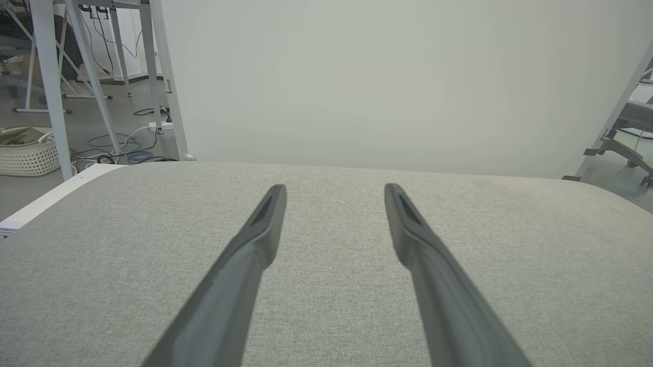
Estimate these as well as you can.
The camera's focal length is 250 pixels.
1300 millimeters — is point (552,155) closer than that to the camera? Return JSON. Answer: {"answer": true}
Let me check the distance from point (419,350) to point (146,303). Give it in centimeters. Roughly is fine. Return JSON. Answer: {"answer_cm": 24}
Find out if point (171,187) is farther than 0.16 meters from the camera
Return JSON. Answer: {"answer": true}
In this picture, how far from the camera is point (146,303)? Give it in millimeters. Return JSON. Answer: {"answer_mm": 216}
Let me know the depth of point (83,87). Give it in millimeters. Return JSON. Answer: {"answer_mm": 2091}
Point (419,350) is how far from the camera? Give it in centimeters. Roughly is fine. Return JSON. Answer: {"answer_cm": 20}
